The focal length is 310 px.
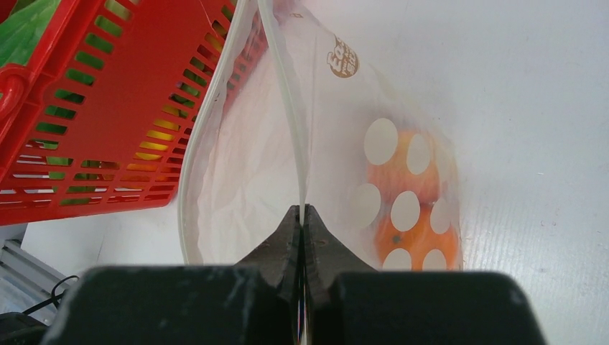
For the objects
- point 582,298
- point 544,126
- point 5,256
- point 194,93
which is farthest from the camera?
point 5,256

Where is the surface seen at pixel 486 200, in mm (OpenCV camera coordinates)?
(180, 25, 306)

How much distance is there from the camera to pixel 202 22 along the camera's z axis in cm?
30.1

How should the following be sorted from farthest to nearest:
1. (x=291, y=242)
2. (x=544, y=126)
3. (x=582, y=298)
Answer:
(x=544, y=126) > (x=582, y=298) > (x=291, y=242)

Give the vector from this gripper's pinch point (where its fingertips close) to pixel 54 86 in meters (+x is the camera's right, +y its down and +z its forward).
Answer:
(-0.184, -0.083, 0.076)

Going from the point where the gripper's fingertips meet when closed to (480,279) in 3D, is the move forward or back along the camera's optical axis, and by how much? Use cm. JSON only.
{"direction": "back", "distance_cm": 11.7}

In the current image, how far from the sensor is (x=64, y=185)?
28.4 centimetres

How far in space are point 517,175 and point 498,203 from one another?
0.03 m

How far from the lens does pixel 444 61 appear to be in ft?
1.11

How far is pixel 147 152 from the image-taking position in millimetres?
346

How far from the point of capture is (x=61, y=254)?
0.52m

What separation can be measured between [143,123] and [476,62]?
1.167ft

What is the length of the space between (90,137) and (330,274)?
11.59 inches

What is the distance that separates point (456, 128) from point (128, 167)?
357 millimetres

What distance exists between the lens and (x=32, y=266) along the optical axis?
54.9 cm

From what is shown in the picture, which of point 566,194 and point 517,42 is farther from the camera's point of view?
point 517,42

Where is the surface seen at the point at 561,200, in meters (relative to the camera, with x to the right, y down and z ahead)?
(0.238, 0.023, 0.285)

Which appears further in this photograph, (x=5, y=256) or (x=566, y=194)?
(x=5, y=256)

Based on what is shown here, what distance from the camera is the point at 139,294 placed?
0.03 m

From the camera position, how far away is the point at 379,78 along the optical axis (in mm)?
361

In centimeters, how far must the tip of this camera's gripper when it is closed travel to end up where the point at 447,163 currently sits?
22.8

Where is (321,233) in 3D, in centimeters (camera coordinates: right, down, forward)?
(0.5, 2.0, 10.5)

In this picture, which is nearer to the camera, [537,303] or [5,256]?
[537,303]

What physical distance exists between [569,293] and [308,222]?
0.963 feet

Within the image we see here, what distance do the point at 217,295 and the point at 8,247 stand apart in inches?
31.36

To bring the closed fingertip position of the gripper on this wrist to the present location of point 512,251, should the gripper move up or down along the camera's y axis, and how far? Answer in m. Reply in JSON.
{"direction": "down", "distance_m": 0.054}

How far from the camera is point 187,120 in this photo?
365 millimetres
